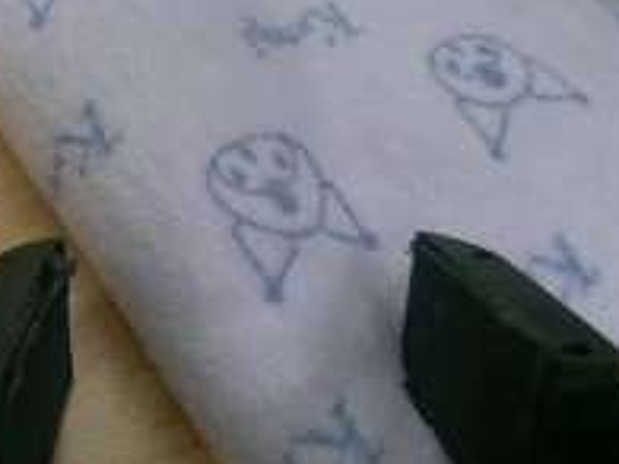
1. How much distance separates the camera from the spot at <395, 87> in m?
0.125 meters
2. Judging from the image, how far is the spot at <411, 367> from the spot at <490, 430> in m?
0.016 meters
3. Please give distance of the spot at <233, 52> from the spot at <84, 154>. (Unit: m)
0.030 meters
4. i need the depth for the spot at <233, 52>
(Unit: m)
0.107 meters
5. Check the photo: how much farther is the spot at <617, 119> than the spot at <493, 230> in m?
0.029 meters
